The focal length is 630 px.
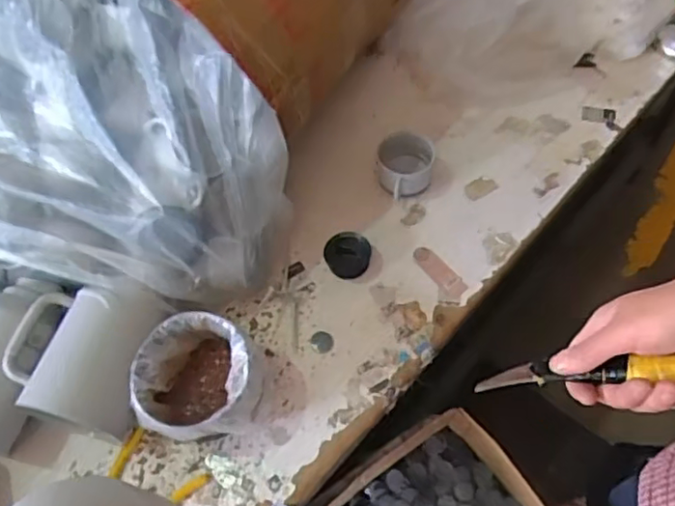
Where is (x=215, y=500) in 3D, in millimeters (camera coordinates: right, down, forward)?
(-154, 314, 796)

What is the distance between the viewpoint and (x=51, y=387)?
0.741 metres

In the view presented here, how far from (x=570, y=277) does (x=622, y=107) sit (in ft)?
2.014

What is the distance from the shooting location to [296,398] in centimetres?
85.2

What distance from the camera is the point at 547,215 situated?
0.958 metres

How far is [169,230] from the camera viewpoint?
79.0cm

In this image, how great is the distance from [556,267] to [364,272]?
814 millimetres

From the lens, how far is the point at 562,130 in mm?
1038

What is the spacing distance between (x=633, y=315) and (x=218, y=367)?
0.566 m

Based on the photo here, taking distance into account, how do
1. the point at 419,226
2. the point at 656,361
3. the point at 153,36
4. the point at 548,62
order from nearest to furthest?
1. the point at 656,361
2. the point at 153,36
3. the point at 419,226
4. the point at 548,62

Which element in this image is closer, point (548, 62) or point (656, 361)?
point (656, 361)

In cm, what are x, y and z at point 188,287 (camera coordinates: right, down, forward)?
(-20.2, 4.7, 85.6)

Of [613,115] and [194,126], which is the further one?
[613,115]

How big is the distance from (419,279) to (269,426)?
0.984ft

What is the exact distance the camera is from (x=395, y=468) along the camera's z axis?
106.1cm

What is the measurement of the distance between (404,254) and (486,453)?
1.168ft

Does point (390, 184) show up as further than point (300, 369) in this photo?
Yes

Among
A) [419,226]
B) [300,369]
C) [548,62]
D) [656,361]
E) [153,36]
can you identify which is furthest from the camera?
[548,62]

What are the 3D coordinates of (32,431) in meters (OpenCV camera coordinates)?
(-0.418, 0.244, 0.865)

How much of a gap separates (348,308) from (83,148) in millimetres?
419

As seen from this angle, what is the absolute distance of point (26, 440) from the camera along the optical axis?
0.861 meters

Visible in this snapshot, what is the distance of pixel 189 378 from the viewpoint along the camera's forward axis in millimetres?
845

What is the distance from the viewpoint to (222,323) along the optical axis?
80.2cm
